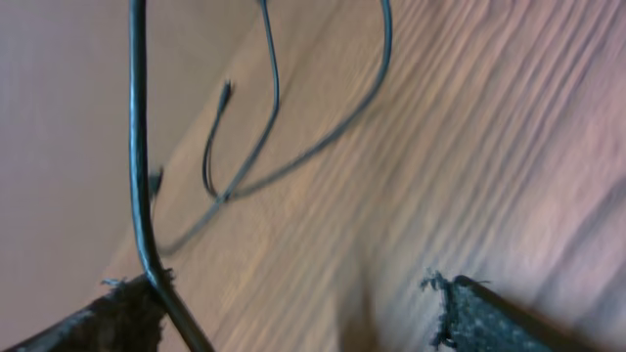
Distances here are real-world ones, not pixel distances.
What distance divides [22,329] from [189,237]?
26.3cm

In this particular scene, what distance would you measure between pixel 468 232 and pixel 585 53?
3.26 inches

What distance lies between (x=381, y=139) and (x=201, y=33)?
0.297 m

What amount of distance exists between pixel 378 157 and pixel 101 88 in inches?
12.41

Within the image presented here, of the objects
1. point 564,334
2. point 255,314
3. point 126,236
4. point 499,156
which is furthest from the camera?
point 126,236

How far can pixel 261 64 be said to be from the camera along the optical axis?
1.061 feet

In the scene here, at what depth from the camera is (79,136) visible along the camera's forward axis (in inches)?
13.14

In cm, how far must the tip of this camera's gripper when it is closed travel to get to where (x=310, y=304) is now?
6.9

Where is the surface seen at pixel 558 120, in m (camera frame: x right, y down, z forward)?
(0.093, -0.020, 0.118)

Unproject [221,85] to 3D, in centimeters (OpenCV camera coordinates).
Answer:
(-10.6, -10.6, 37.8)

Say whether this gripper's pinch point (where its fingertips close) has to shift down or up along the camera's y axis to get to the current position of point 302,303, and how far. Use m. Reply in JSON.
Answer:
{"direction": "down", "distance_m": 0.031}

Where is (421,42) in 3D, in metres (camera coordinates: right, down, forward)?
(0.065, -0.077, 0.184)

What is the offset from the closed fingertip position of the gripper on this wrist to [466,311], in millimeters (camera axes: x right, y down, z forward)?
(42, 2, -11)

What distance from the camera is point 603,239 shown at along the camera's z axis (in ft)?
0.314

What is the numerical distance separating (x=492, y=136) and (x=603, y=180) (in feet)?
0.131

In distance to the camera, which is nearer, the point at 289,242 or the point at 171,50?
the point at 289,242

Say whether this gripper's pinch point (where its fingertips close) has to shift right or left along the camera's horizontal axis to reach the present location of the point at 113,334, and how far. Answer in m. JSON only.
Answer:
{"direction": "left", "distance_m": 0.043}

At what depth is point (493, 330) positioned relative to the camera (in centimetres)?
7.2

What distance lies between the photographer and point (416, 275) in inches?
5.07

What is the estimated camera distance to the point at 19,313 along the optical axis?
0.347m

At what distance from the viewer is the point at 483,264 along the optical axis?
114 millimetres

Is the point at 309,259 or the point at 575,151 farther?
the point at 309,259

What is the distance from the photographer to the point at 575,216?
10.2 centimetres

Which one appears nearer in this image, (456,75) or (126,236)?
(456,75)

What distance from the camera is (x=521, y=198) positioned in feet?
0.377

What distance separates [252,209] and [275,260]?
0.163ft

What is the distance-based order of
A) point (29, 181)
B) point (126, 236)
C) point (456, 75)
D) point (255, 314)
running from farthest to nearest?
1. point (126, 236)
2. point (29, 181)
3. point (255, 314)
4. point (456, 75)
